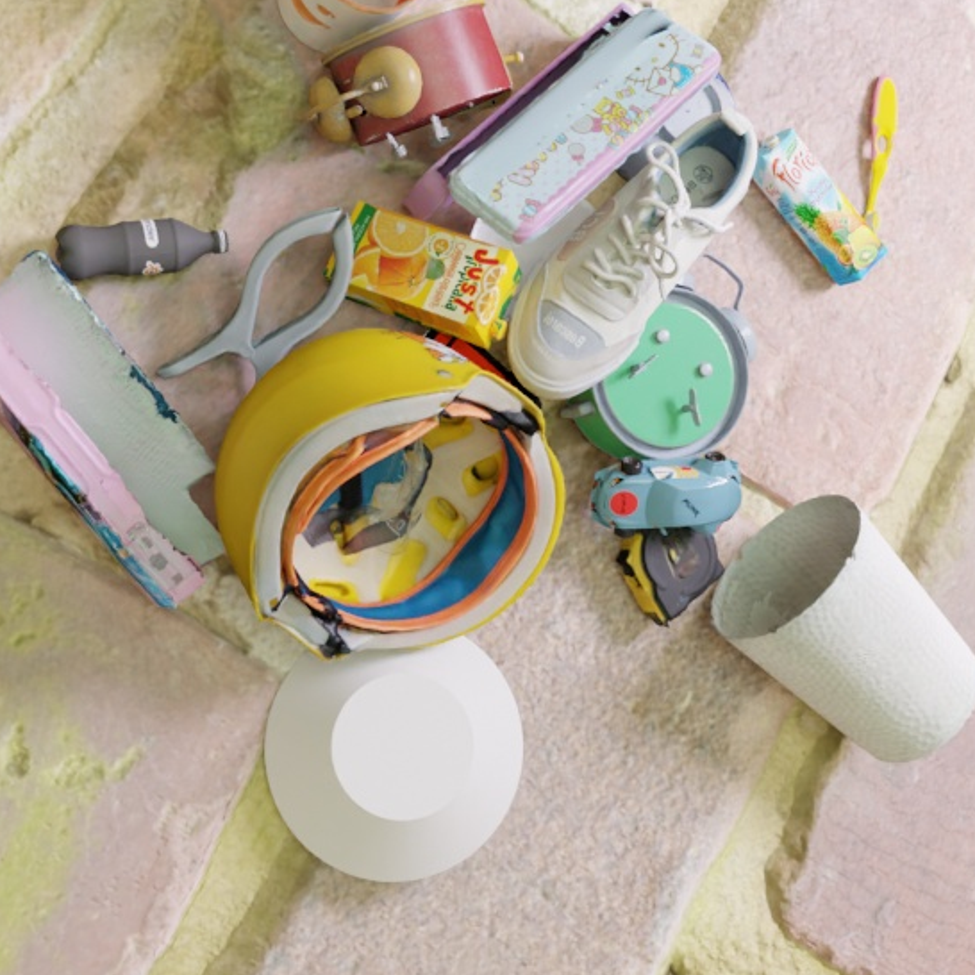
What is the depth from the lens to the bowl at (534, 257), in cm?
115.7
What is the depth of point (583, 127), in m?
1.09
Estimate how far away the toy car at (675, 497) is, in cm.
112.9
